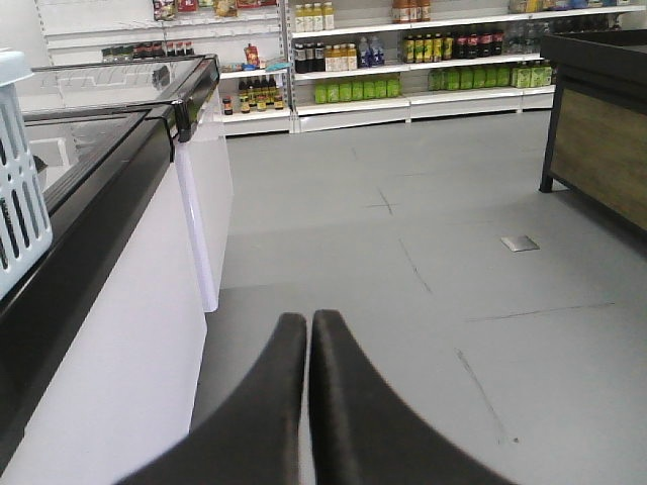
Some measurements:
* **depth to the shelf bottles near <353, 90>:** 411.1 cm.
* **lens-to-freezer near <111, 403> distance:** 54.2 cm.
* **the point at <528, 201>/the light blue basket near <18, 172> farther from lens:** The point at <528, 201>.
* **camera-to-point at <243, 434> distance:** 6.9 cm.
